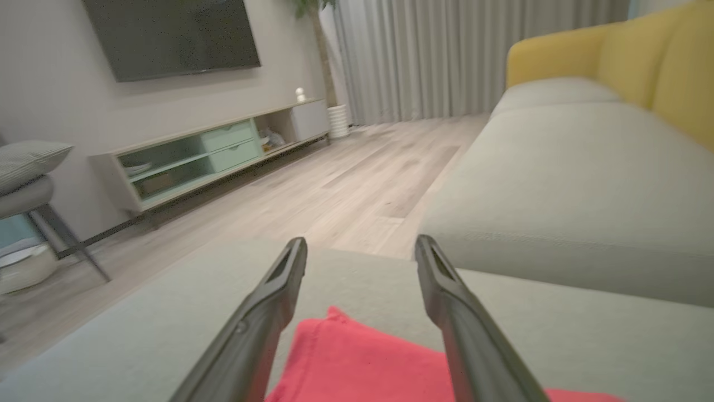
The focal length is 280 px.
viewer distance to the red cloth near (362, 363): 0.18 meters
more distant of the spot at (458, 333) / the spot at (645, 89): The spot at (645, 89)
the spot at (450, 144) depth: 2.17 meters
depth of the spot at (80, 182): 1.54 meters
